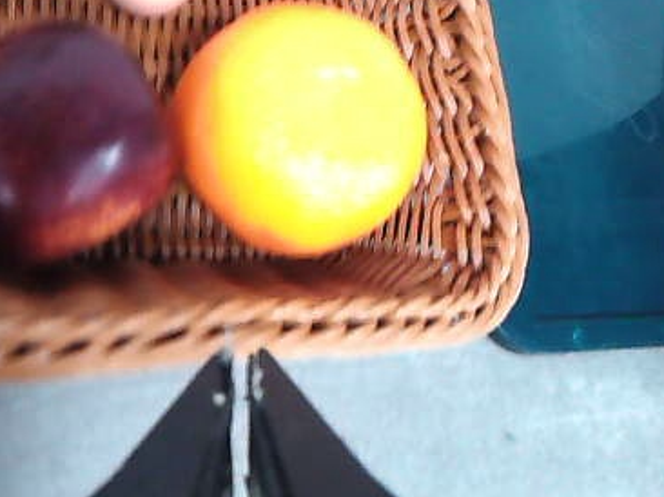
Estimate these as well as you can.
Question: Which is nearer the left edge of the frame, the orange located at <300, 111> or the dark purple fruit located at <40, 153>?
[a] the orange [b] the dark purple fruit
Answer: b

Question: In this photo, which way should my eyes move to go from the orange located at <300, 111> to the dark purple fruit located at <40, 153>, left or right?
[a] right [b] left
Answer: b

